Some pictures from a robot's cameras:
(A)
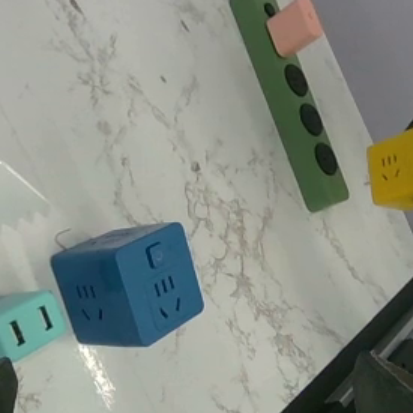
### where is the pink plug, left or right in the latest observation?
right

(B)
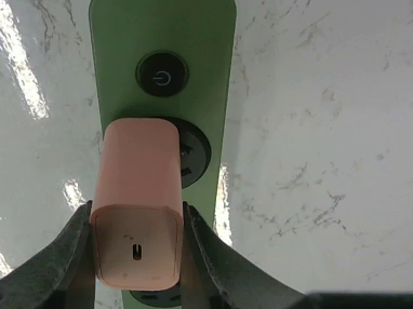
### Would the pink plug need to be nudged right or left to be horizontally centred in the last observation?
right

